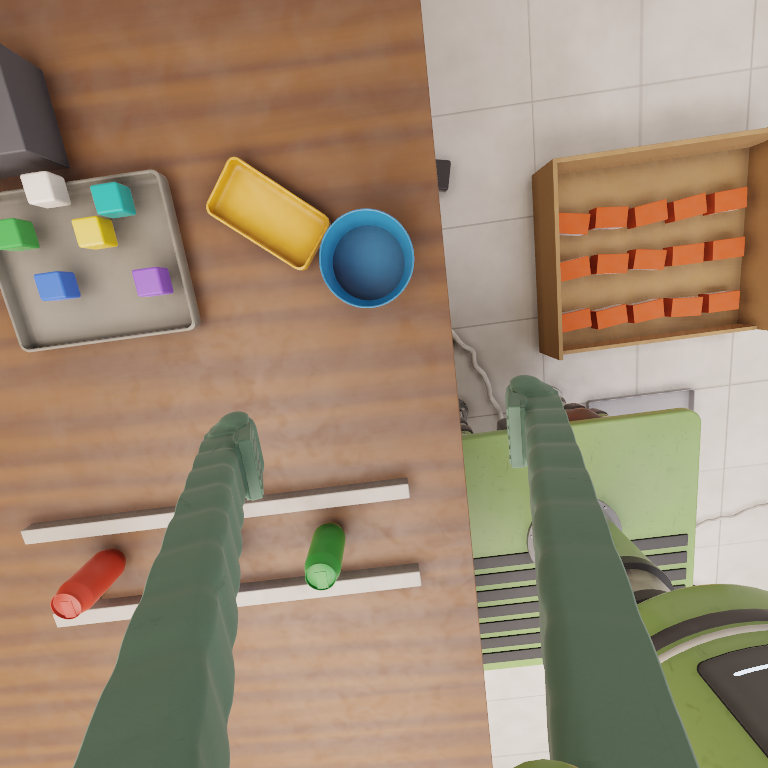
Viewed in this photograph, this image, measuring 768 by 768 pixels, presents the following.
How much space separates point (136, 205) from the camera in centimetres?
46.5

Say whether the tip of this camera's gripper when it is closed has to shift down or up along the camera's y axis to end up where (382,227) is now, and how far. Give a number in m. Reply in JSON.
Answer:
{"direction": "up", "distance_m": 0.207}

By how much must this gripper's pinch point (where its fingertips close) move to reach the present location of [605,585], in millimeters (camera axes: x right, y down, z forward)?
(46, 16, -152)

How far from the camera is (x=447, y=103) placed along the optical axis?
1.110m

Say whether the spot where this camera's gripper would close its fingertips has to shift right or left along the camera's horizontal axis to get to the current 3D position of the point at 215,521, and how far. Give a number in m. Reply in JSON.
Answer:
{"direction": "left", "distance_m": 0.052}

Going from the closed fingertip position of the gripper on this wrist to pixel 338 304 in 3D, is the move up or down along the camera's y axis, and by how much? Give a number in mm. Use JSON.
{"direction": "up", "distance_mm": 124}

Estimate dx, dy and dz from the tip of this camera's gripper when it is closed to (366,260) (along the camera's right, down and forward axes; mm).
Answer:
(-20, -172, 242)

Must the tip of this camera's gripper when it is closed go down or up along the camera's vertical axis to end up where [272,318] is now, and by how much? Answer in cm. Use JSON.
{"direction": "up", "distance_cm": 10.7}

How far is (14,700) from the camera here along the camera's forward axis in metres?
0.638

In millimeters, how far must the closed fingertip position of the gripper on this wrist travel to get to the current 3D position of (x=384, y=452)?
316

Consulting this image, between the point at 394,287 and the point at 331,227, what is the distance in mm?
108

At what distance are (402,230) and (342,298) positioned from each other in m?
0.094

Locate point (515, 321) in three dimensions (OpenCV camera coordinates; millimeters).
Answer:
(414, -197, 1248)

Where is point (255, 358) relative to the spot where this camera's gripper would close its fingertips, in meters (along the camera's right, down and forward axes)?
(-0.164, -0.057, 0.278)

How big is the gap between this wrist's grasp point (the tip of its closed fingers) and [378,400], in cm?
29.1

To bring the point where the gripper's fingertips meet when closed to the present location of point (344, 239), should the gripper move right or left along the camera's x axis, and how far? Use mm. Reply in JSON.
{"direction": "left", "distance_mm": 46}

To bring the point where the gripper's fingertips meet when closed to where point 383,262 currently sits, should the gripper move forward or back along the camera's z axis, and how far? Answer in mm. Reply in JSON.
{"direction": "forward", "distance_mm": 243}

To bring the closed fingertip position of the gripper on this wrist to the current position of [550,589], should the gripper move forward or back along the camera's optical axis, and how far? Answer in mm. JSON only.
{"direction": "back", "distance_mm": 149}

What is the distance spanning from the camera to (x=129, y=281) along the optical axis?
1.591 feet

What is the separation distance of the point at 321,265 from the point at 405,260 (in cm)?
10.6
